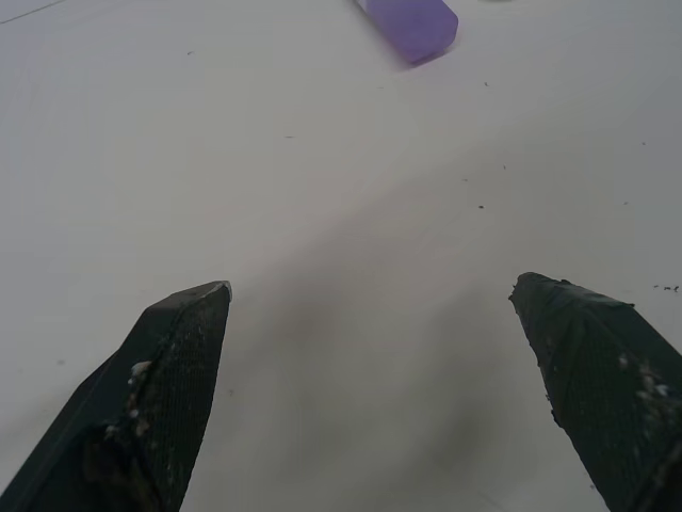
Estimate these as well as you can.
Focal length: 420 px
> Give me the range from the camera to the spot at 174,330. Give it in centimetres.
approx. 7.1 cm
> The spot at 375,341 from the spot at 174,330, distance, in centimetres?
approx. 7.5 cm
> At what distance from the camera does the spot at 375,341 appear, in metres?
approx. 0.133 m
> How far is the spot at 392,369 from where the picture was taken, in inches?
approx. 5.0 in
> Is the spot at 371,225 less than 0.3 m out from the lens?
yes
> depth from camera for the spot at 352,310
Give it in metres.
approx. 0.138 m
